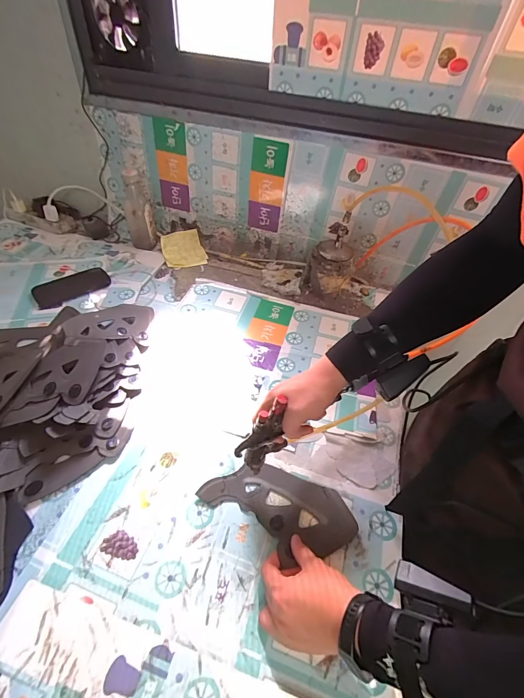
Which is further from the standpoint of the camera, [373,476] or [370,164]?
[370,164]

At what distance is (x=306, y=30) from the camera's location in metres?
0.640

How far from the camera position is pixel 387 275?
90.8 cm

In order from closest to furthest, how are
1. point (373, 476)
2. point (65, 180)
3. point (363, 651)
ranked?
point (363, 651) → point (373, 476) → point (65, 180)

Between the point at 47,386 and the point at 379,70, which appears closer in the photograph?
the point at 47,386

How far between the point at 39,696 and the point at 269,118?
39.59 inches

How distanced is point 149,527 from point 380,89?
0.893 metres

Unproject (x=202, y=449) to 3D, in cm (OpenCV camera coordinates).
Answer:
(-10.1, 17.0, 55.6)

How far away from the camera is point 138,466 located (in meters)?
0.524

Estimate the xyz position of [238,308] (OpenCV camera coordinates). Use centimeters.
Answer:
(-5.8, -9.8, 80.6)

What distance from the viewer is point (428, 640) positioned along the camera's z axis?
0.925 ft

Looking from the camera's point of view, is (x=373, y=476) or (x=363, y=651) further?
(x=373, y=476)

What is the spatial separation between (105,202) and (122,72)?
13.73 inches

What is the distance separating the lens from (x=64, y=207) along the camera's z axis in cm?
106.2

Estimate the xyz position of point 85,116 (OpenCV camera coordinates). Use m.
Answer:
(-0.458, -0.605, 0.856)

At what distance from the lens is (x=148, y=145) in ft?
2.859

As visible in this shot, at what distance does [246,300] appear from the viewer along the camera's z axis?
0.826 metres

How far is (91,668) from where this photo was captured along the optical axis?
0.367 m

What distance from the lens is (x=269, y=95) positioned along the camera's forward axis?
0.717 meters

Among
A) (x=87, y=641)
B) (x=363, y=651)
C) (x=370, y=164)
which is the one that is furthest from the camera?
(x=370, y=164)

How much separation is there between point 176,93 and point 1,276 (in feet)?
2.065

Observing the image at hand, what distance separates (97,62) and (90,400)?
2.601 feet

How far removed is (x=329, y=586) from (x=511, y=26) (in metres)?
0.907
